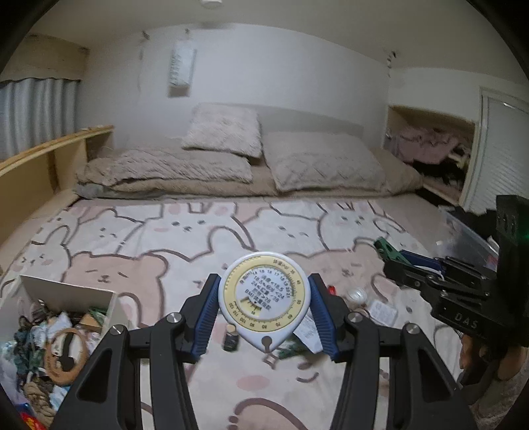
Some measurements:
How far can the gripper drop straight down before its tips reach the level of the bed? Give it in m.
0.226 metres
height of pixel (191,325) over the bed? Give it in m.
0.247 metres
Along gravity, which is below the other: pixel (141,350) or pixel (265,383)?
pixel (265,383)
